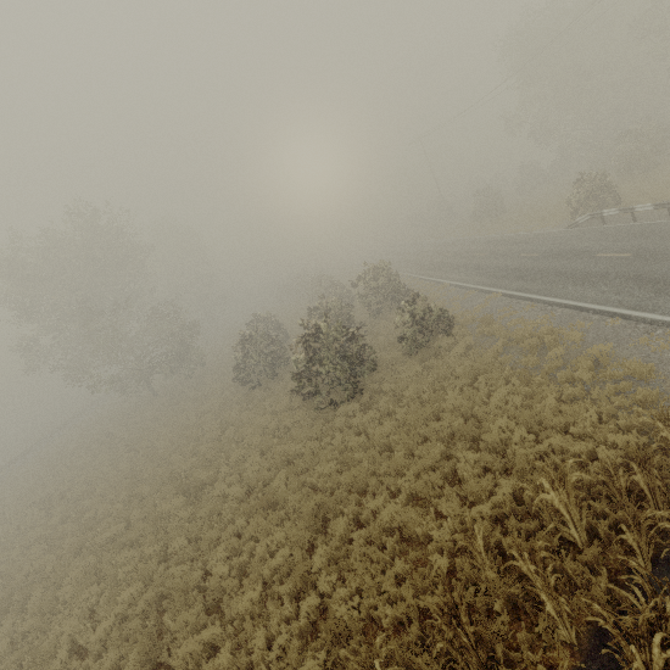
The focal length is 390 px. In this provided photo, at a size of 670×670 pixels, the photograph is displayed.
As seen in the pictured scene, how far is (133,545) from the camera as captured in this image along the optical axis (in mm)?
14316

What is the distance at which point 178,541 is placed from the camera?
40.0 ft

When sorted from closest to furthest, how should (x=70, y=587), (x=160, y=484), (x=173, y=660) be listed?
(x=173, y=660), (x=70, y=587), (x=160, y=484)

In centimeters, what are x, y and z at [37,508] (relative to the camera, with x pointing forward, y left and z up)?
(2336, 1755, -1018)

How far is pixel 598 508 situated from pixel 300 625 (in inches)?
234

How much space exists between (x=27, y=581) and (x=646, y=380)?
2169cm

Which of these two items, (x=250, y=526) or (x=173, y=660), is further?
(x=250, y=526)

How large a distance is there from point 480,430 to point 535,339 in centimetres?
416

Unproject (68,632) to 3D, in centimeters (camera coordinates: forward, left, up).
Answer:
(1083, 718, -801)

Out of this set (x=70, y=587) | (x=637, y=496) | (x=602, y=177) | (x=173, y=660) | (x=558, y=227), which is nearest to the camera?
(x=637, y=496)

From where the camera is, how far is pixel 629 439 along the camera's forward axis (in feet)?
25.2

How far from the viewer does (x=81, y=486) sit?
73.9 feet

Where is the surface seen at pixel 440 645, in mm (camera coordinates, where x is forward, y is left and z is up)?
(5710, -1494, -4392)

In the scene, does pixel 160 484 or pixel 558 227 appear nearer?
pixel 160 484

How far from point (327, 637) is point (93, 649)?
6.84 m

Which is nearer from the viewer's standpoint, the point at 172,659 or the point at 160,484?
the point at 172,659

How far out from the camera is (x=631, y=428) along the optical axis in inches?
335

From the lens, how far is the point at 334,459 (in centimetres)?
1221

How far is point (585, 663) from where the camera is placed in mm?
5568

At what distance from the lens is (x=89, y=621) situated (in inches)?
453

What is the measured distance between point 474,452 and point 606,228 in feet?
56.0
